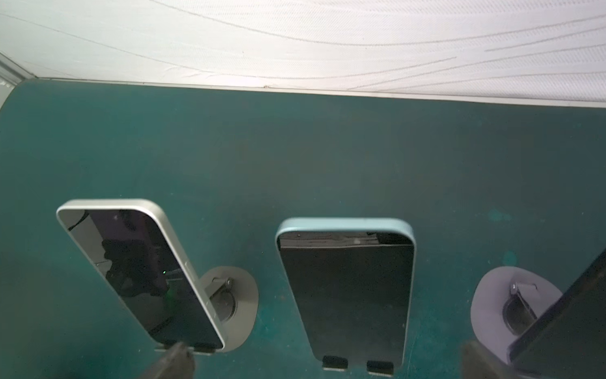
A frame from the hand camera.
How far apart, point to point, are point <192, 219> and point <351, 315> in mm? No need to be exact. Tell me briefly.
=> They're about 260mm apart.
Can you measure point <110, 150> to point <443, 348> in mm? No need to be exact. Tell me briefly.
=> roughly 506mm
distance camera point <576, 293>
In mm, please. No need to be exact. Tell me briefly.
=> That's 129mm.
